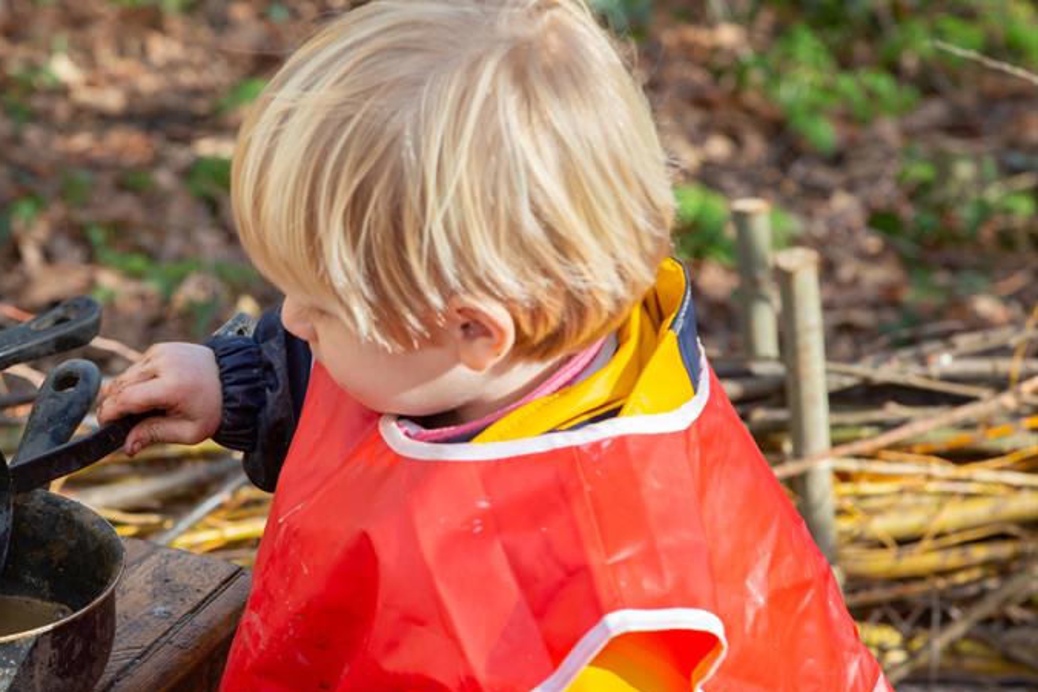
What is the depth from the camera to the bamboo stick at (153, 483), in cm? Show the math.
Edges: (74, 499), (237, 461)
True size across the line of sight ≈ 33.1 cm
Apparent size = √((237 - 74)² + (499 - 461)²) = 167 px
Focal length ≈ 1590 px
Depth = focal length · true size / apparent size = 1590 · 33.1 / 167 = 315.1 cm
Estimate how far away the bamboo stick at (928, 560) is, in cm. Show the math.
Edges: (840, 563), (1037, 548)
True size across the line of sight ≈ 39.3 cm
Apparent size = √((1037 - 840)² + (563 - 548)²) = 198 px
Depth = focal length · true size / apparent size = 1590 · 39.3 / 198 = 315.6 cm
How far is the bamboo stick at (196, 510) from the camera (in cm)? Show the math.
Edges: (159, 545), (245, 475)
True size across the line of sight ≈ 20.3 cm
Apparent size = √((245 - 159)² + (545 - 475)²) = 111 px
Depth = focal length · true size / apparent size = 1590 · 20.3 / 111 = 290.8 cm
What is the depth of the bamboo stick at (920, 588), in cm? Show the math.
Edges: (847, 601), (995, 573)
True size across the line of sight ≈ 29.5 cm
Apparent size = √((995 - 847)² + (601 - 573)²) = 151 px
Depth = focal length · true size / apparent size = 1590 · 29.5 / 151 = 310.6 cm
